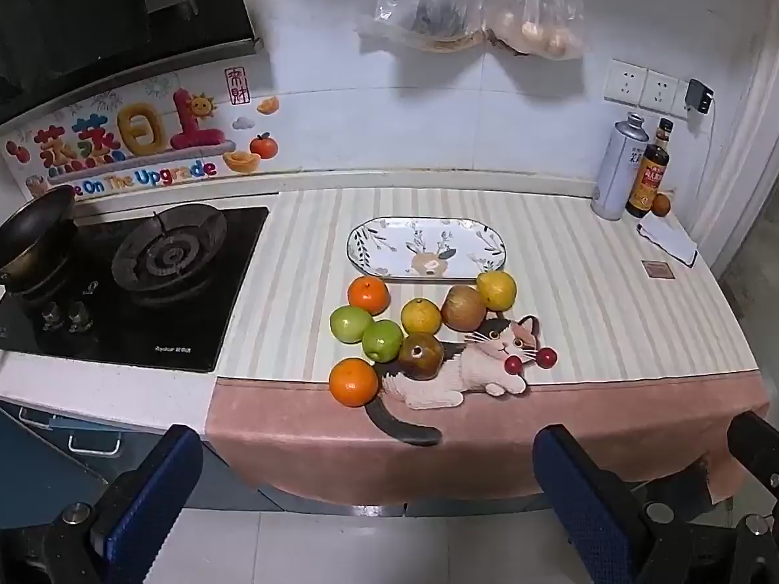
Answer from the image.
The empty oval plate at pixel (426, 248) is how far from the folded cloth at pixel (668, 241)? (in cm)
Roughly 56.7 cm
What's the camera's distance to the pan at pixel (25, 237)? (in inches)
Roughly 29.3 in
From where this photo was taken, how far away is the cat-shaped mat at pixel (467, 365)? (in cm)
Roughly 56.7 cm
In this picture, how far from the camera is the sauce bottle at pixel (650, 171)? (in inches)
Roughly 26.8 in
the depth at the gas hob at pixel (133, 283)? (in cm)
Roughly 66.3 cm
